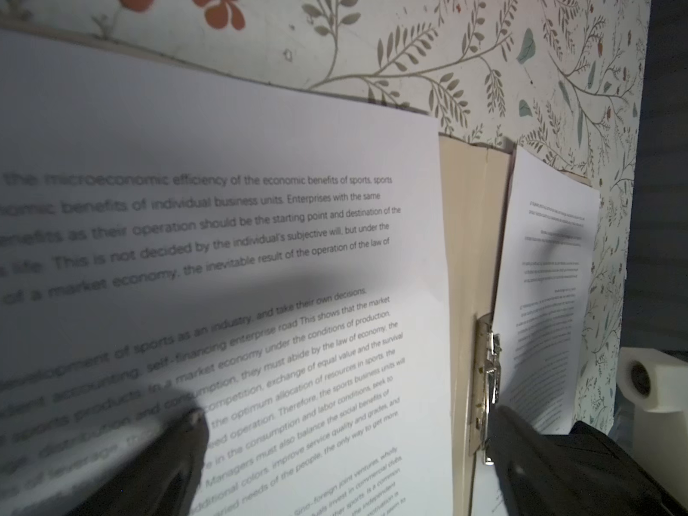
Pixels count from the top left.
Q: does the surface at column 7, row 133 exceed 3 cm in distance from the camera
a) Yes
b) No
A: a
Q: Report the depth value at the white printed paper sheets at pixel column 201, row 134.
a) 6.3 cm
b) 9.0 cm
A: b
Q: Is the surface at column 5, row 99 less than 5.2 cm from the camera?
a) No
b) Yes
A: a
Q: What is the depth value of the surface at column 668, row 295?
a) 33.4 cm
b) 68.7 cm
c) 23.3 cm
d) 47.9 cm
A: d
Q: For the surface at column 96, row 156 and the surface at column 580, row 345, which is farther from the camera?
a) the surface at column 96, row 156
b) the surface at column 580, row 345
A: b
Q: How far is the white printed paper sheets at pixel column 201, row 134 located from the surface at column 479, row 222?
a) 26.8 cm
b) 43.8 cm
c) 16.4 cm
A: c
